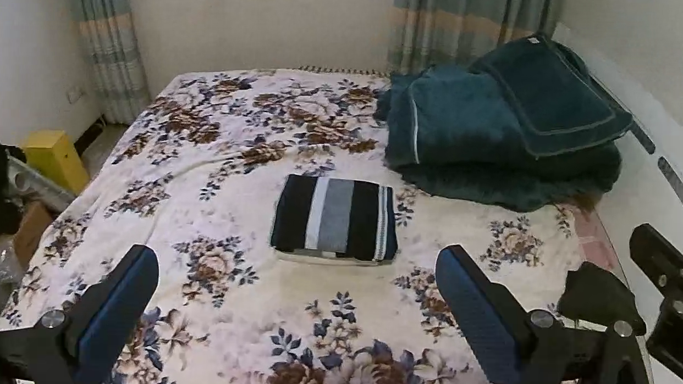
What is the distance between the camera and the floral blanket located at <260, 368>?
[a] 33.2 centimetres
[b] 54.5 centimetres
[b] 54.5 centimetres
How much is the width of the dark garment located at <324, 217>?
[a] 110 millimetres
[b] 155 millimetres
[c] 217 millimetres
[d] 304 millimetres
[d] 304 millimetres
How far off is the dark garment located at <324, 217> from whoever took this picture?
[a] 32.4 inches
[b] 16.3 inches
[a] 32.4 inches
